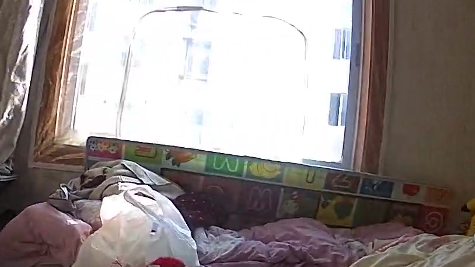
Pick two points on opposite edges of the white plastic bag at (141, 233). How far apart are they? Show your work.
Actual span ≈ 33.3 cm
Opposite edges: (78, 253), (183, 220)
Span in pixels = √((183 − 78)² + (253 − 220)²) = 110 px
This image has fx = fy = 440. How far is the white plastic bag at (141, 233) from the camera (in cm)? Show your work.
Depth = focal length × actual span ÷ span in pixels = 440 × 33.3 ÷ 110 = 133.2 cm
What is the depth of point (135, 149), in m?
1.834
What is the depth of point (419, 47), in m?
1.756
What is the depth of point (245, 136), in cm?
190.9
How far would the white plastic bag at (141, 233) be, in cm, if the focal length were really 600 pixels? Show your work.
Depth = focal length × actual span ÷ span in pixels = 600 × 33.3 ÷ 110 = 181.6 cm
